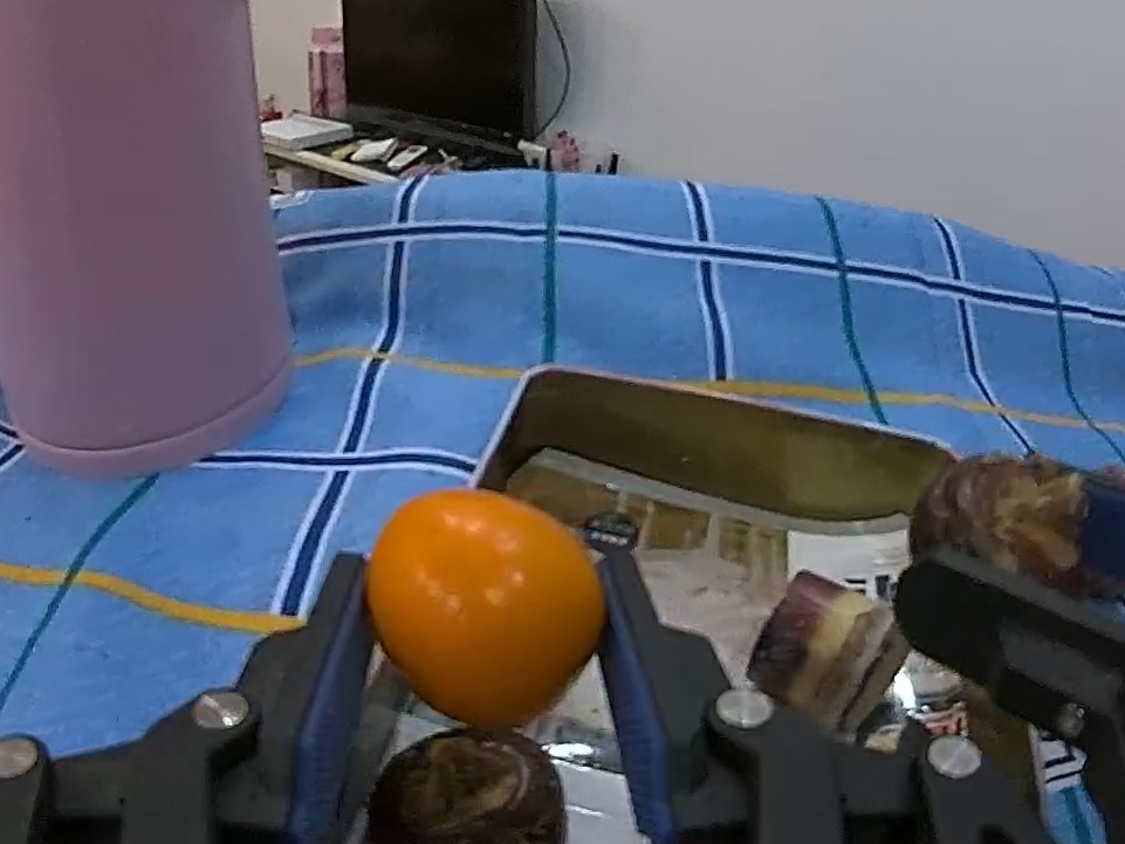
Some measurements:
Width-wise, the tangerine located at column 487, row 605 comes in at 3.6 cm.
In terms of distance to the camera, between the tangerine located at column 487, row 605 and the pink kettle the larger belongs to the pink kettle.
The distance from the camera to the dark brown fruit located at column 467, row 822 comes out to 12.4 cm.
